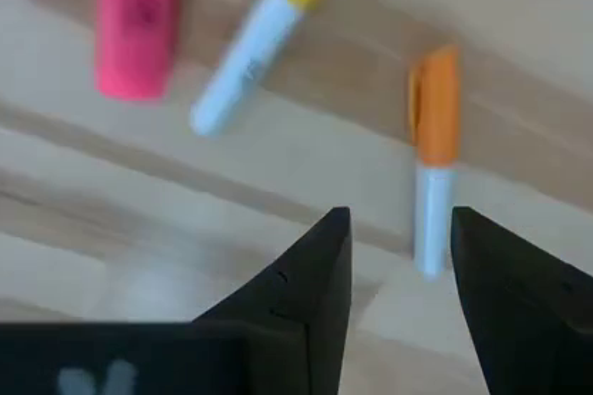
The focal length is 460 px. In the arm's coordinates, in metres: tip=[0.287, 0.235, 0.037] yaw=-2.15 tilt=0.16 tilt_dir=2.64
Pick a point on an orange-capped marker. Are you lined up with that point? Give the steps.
Orange-capped marker: at (435, 71)
Spot straight below the gripper: (389, 136)
Gap right in the picture ~ 0.013 m
Gap up in the picture ~ 0.023 m
Picture right, in the arm's axes = (cos(yaw), sin(yaw)) = (cos(-2.15), sin(-2.15)) = (-0.547, -0.837)
Picture up, in the arm's axes = (-sin(yaw), cos(yaw)) = (0.837, -0.547)
Move = gap right * picture right + gap up * picture up = 0.013 * (-0.547, -0.837) + 0.023 * (0.837, -0.547) = (0.012, -0.023) m
Target = tip + move = (0.287, 0.235) + (0.012, -0.023) = (0.299, 0.212) m
Length of the move = sqrt(0.012**2 + (-0.023)**2) = 0.026 m
Lined up (within 0.02 m)? 0.026 >= 0.02, so no
